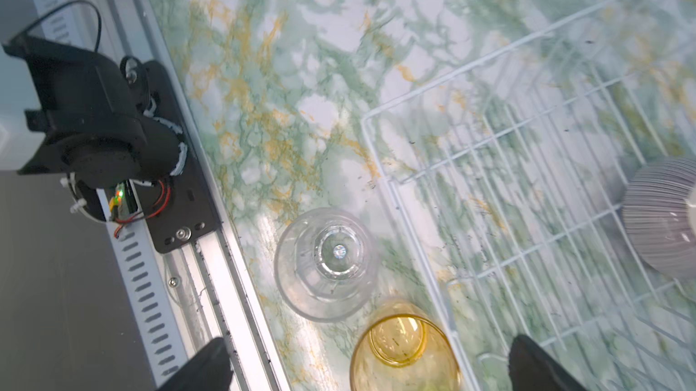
Pulling the dish rack near x=509, y=151 toward the side edge of the photo it's farthest from: right or left? Answer in JSON.
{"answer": "left"}
If this photo were cut into a left photo and a right photo, which one, right or left, would the striped ribbed bowl near x=657, y=225 mostly fit into? Answer in JSON.
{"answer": "right"}
If every pixel's x were replaced by width minus x, which side would the striped ribbed bowl near x=657, y=225 land on, right or left? Answer in JSON.
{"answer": "left"}
